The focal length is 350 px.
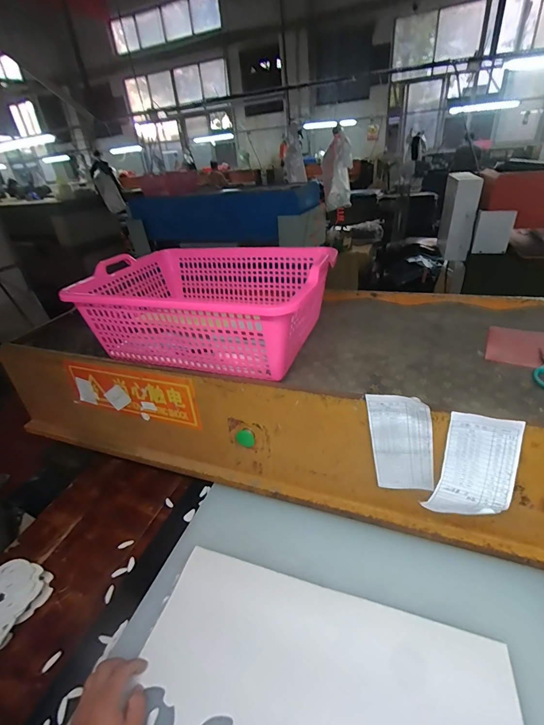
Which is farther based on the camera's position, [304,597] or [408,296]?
[408,296]

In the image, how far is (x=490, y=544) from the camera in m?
0.609

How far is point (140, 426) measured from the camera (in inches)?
33.28

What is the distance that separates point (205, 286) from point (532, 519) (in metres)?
0.868

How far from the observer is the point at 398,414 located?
21.70 inches

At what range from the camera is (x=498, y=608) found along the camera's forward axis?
571 millimetres

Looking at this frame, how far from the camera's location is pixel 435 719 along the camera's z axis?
18.75 inches

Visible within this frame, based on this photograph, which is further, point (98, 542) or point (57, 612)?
point (98, 542)

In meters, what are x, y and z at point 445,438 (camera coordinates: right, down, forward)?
(0.272, 0.119, 0.544)

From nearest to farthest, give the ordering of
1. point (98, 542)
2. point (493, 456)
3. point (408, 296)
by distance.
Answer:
point (493, 456), point (98, 542), point (408, 296)

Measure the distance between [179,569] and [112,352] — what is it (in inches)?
18.82

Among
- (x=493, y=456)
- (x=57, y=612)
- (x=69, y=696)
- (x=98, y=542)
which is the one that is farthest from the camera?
(x=98, y=542)

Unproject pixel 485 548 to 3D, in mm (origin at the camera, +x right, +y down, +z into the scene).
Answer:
(377, 329, 612)

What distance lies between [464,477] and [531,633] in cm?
27.0

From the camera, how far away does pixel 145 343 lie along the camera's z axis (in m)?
0.725

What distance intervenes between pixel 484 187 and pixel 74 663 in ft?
9.187

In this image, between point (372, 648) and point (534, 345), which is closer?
point (372, 648)

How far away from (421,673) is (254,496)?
0.399m

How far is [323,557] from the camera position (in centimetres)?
69.6

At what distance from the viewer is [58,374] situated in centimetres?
84.5

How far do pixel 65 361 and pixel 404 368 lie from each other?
762mm

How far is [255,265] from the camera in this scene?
0.888m

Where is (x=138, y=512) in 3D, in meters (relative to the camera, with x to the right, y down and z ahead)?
(-0.326, 0.368, 0.849)
